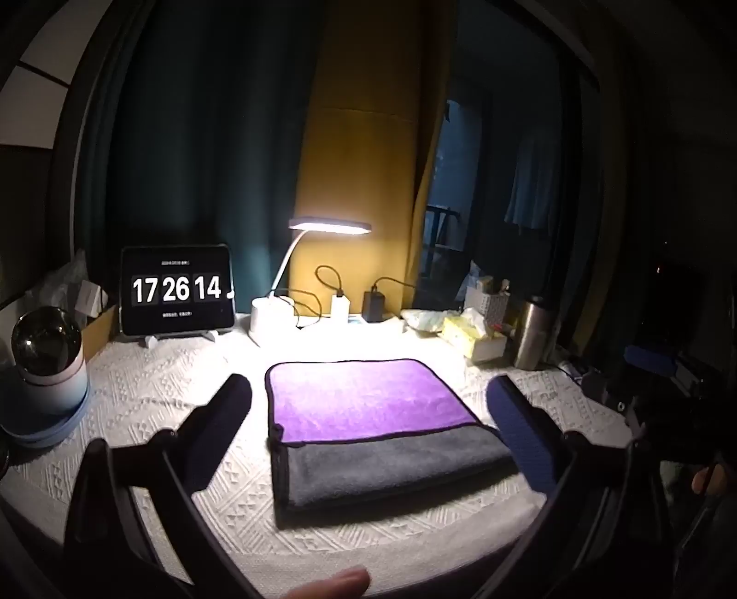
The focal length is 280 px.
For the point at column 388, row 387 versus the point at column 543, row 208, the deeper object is the point at column 543, row 208.
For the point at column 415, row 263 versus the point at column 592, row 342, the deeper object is the point at column 592, row 342.
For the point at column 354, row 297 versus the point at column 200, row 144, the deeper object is the point at column 354, row 297.
